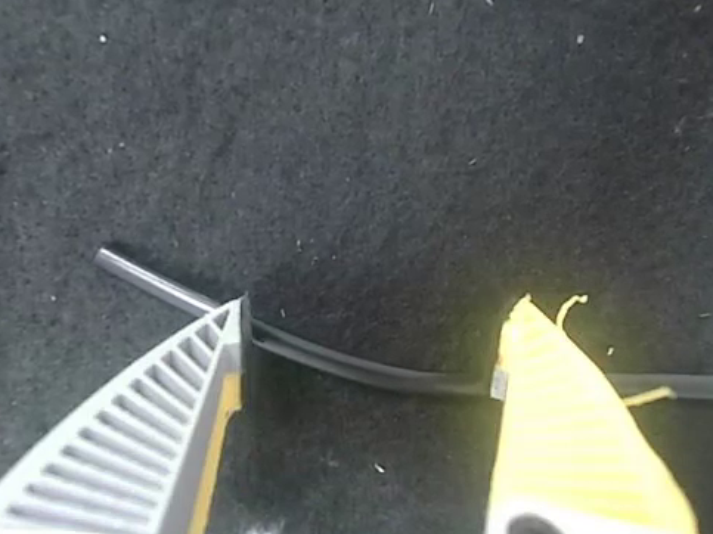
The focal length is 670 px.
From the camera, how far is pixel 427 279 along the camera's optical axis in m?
0.13

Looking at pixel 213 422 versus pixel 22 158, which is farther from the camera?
pixel 22 158

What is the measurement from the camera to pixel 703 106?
0.14 m

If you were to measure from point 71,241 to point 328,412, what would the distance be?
0.06m

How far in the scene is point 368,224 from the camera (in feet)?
0.43

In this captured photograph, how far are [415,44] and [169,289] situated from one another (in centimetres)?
6.8

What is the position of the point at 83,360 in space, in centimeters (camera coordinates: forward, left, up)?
(12.8, 5.3, -1.8)

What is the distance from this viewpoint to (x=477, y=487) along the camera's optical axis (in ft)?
0.45

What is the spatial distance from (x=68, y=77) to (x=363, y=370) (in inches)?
3.16

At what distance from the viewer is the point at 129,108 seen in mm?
125

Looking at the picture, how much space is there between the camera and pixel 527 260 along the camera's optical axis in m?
0.14

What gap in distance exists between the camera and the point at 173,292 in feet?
0.42

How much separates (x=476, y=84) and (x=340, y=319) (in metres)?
0.05

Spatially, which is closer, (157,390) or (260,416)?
(157,390)

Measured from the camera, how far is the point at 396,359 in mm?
135

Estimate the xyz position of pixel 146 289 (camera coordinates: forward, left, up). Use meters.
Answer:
(0.128, 0.040, -0.004)

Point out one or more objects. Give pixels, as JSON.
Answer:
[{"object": "black cord", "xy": [350, 366]}]
